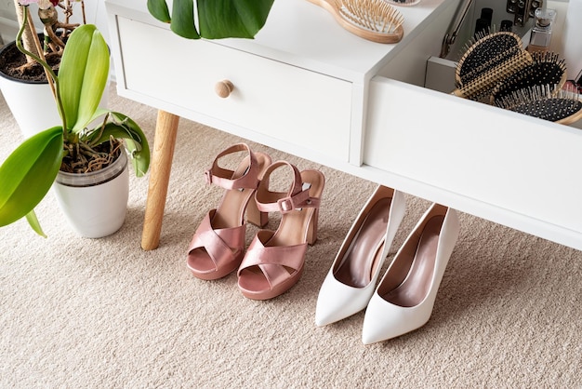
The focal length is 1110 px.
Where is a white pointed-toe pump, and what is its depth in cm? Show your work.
Location: (412, 278)
Edge pixels: (369, 343), (451, 209)
Size in pixels = sqrt((451 - 369)**2 + (343 - 209)**2) = 157 px
Actual size ~ 22.2 cm
Distance from the camera = focal length * actual size / size in pixels = 1110 * 22.2 / 157 = 157.0 cm
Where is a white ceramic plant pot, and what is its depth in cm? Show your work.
Location: (95, 198)
Edge pixels: (68, 220), (128, 173)
Size in pixels = sqrt((128 - 68)**2 + (220 - 173)**2) = 76 px
Actual size ~ 11.5 cm
Distance from the camera = focal length * actual size / size in pixels = 1110 * 11.5 / 76 = 168.0 cm
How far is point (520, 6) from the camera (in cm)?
153.1
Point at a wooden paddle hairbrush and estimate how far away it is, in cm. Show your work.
Location: (489, 63)
Edge pixels: (452, 92), (521, 39)
Size in pixels = sqrt((521 - 452)**2 + (92 - 39)**2) = 87 px
Actual size ~ 11.2 cm
Distance from the camera = focal length * actual size / size in pixels = 1110 * 11.2 / 87 = 142.9 cm
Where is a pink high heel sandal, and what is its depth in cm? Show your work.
Location: (288, 238)
Edge pixels: (258, 299), (305, 170)
Size in pixels = sqrt((305 - 258)**2 + (299 - 170)**2) = 137 px
Actual size ~ 20.0 cm
Distance from the camera = focal length * actual size / size in pixels = 1110 * 20.0 / 137 = 162.0 cm
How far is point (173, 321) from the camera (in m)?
1.58
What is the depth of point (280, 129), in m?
1.45
